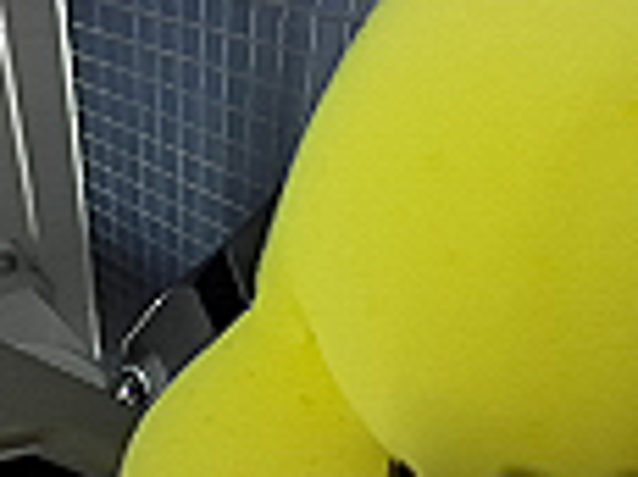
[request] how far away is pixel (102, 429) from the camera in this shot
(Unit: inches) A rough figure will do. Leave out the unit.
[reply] 9
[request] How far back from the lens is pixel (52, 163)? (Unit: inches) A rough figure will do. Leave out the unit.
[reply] 42
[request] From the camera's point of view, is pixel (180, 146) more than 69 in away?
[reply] nope
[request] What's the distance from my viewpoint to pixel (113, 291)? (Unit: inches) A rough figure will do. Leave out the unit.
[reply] 47
